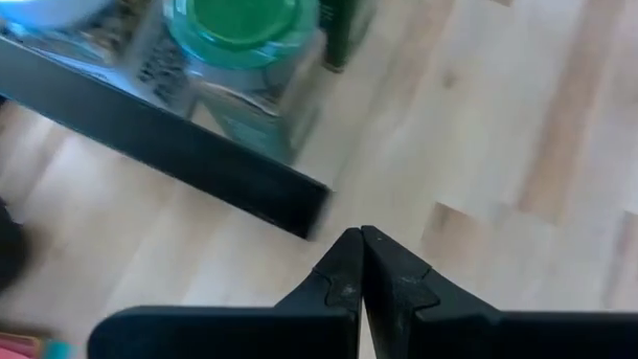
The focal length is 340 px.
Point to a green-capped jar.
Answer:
(241, 21)

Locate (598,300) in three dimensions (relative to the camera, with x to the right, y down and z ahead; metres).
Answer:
(0.196, 0.085, 0.230)

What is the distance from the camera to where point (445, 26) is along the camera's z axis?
10.73 inches

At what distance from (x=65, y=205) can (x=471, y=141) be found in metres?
0.295

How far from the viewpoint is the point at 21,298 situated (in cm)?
22.4

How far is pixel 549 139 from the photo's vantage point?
0.254 m

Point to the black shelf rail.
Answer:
(188,170)

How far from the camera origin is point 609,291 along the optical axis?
23.1cm

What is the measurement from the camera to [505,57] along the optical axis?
0.879ft

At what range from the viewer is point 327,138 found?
24.9 centimetres

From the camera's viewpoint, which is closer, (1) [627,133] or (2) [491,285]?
(2) [491,285]

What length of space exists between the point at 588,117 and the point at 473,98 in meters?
0.092

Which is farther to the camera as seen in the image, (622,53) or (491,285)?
(622,53)

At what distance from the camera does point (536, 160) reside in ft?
0.821

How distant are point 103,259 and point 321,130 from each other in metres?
0.174

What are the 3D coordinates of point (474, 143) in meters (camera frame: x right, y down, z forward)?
(0.117, -0.027, 0.252)

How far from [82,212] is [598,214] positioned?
1.217ft

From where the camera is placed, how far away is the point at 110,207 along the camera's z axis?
23.8cm

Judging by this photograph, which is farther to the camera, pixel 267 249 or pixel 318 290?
pixel 267 249
